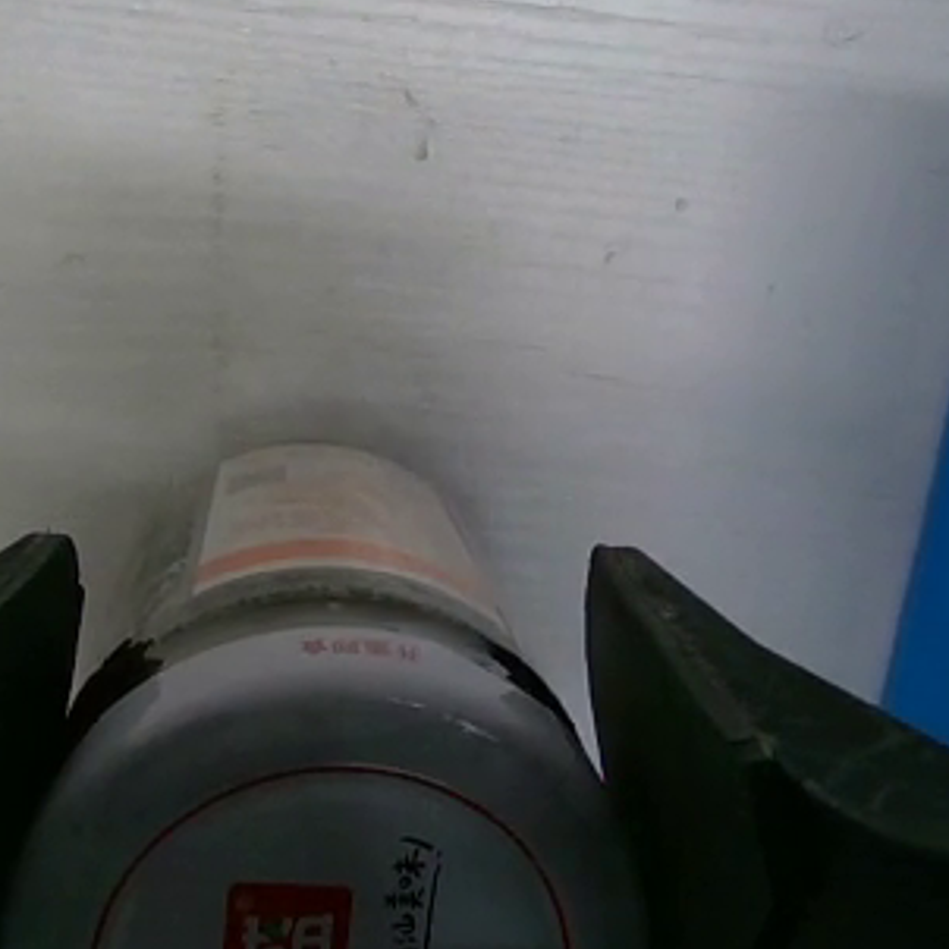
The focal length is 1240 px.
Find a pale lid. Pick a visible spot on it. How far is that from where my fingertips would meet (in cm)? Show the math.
Where the fingertips would meet: at (330, 571), depth ≈ 14.9 cm
Pale lid: at (325, 931), depth ≈ 10.1 cm
Ahead = object depth − fingertip depth = 10.1 − 14.9 = -4.8 cm
Right of the fingertips ≈ 0.1 cm
Down from the fingertips ≈ 2.4 cm
Straight-line distance = √(ahead² + right² + down²) = √((-4.8)² + 0.1² + 2.4²) = 5.4 cm
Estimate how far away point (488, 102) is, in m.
0.20
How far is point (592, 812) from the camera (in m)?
0.10
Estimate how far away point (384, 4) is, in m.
0.19
